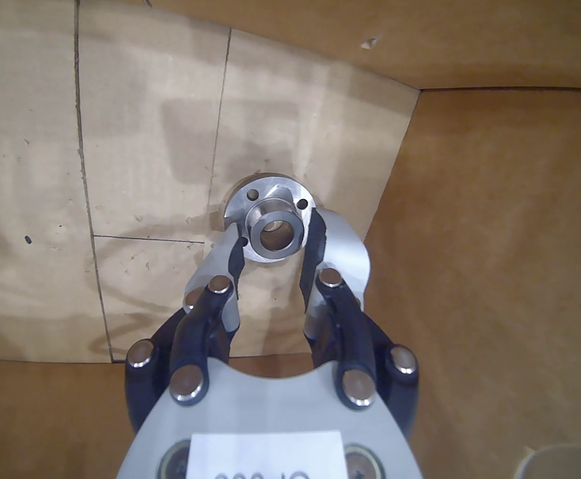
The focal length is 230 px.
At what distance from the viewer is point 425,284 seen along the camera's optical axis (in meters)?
0.13

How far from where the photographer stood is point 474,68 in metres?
0.08

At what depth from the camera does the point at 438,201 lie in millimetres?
123

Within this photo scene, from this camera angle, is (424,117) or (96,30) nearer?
(96,30)

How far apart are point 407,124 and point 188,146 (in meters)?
0.14

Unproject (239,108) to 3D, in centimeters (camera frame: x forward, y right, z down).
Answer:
(11.3, -2.8, -6.9)

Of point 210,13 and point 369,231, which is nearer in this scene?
point 210,13

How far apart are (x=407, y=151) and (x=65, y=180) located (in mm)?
196

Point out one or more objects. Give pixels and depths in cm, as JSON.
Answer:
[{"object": "box", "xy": [457, 224], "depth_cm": 11.3}, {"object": "metal flange", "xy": [272, 210], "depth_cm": 12.2}]

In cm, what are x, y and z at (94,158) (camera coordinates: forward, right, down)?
(10.4, -9.9, -4.1)

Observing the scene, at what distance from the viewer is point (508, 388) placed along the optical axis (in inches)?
3.52

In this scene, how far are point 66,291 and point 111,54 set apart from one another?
0.452 ft

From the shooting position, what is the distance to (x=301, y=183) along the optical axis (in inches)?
5.63

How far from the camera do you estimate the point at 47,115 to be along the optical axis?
3.51 inches

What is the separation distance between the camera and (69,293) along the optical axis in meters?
0.13

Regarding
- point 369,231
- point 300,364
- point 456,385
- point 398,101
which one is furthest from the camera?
point 300,364

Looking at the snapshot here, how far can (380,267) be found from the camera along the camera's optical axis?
0.16 metres

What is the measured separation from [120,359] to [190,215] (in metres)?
0.14
